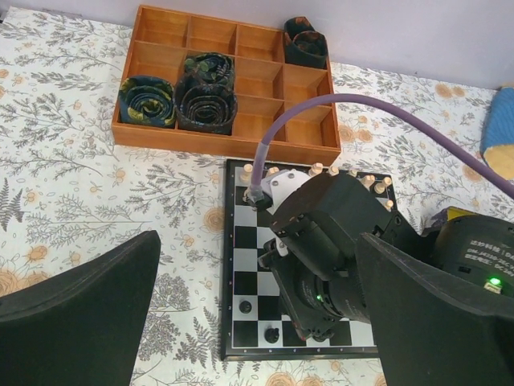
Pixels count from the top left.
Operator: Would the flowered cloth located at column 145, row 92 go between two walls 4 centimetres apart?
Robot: No.
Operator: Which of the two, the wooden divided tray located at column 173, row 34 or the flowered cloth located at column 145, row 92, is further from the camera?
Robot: The wooden divided tray.
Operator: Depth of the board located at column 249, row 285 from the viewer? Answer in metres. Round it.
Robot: 0.46 metres.
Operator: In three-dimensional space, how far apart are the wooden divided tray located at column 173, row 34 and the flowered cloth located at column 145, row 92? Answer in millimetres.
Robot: 180 millimetres.
